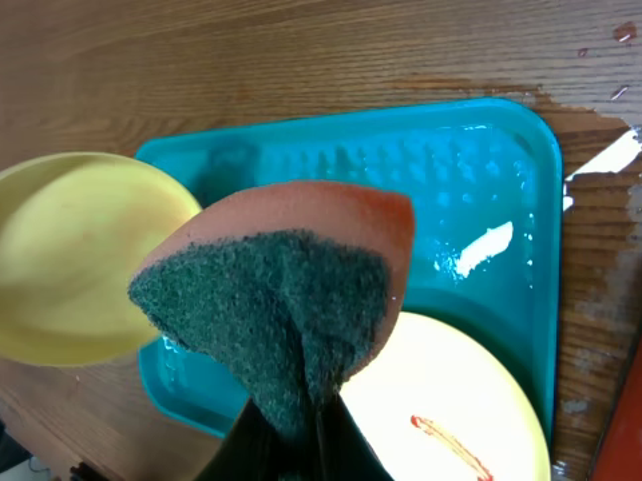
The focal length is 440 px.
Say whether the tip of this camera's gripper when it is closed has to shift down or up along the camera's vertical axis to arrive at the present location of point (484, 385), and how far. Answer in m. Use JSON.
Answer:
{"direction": "down", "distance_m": 0.063}

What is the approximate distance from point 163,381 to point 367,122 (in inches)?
14.42

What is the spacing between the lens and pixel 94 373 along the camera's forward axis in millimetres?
565

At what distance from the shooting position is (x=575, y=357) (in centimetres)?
28.4

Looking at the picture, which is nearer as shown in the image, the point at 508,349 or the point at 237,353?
the point at 237,353

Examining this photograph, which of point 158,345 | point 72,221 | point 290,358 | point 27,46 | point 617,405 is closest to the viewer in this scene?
point 290,358

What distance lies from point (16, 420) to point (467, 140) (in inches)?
32.56

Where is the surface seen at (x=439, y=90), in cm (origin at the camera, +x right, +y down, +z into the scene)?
(8.3, -10.6, 31.1)

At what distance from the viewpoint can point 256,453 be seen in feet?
0.199

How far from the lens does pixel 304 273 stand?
0.250 ft

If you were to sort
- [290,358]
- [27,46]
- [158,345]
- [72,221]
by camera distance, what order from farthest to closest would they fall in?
[27,46] → [158,345] → [72,221] → [290,358]

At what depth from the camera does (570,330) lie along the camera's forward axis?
0.283 meters

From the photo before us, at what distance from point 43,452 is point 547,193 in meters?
0.793

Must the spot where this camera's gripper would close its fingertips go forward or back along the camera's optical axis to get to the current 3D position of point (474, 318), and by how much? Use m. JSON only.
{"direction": "forward", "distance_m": 0.215}

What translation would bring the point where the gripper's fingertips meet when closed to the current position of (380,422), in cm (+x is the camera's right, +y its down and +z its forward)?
(5.3, 10.9, 24.9)

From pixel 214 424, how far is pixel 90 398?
0.250 m

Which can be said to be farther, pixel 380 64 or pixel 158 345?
pixel 158 345

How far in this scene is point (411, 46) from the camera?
0.318m

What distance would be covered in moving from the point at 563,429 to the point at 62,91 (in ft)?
2.122

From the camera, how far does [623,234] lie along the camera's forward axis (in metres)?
0.265

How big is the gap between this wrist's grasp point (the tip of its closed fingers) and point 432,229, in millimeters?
245

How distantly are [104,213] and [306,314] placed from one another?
296 millimetres

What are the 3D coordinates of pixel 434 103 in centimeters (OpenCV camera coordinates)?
(7.7, -9.4, 30.2)

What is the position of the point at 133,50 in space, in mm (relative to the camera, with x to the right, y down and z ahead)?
(-211, -214, 470)

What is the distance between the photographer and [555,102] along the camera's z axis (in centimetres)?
27.7

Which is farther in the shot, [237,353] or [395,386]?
[395,386]

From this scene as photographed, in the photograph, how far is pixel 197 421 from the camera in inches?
17.62
